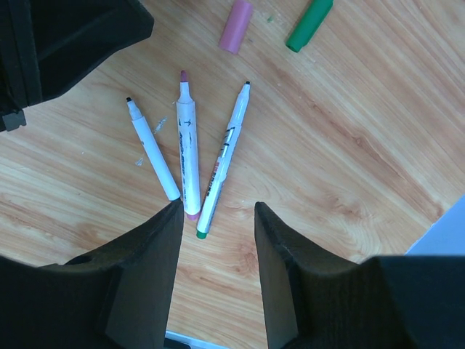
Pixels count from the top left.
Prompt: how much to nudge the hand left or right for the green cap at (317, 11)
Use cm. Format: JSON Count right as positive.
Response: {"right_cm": 6.3}

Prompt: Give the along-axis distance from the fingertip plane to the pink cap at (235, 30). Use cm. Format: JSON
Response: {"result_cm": 10.2}

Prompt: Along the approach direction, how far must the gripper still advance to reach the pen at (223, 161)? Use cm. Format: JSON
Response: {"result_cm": 6.2}

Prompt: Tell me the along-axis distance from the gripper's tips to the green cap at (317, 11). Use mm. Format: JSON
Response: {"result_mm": 117}

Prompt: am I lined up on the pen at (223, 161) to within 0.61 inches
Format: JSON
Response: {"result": false}

